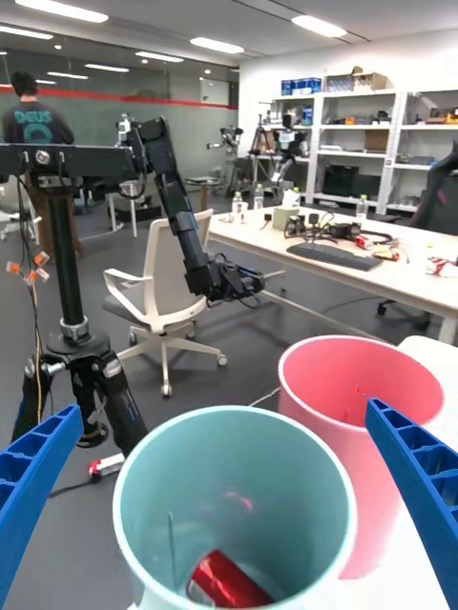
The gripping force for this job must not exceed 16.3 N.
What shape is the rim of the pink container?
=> Round
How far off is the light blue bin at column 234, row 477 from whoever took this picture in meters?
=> roughly 0.35 metres
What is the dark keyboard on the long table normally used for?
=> Typing on a computer
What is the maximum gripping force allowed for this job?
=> The maximum gripping force allowed is 16.3 N.
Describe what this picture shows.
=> Blue gripper fingers frame two open containers, one pale teal and one pink, in a lab-like room with a black robot arm, an office chair, a cluttered table and shelves.
